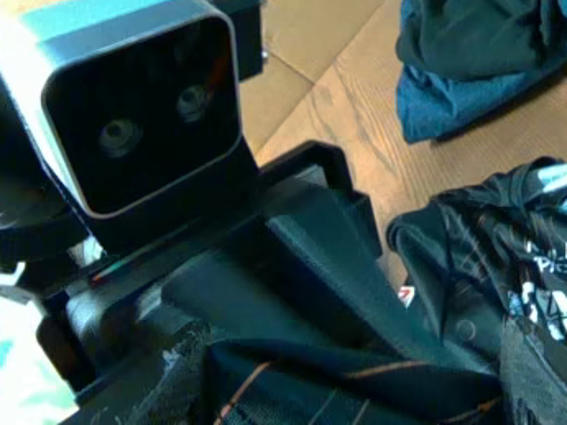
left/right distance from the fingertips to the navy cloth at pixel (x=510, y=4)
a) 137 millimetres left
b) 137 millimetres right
b
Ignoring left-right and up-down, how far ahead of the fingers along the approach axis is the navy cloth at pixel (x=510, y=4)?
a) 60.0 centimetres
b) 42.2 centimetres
b
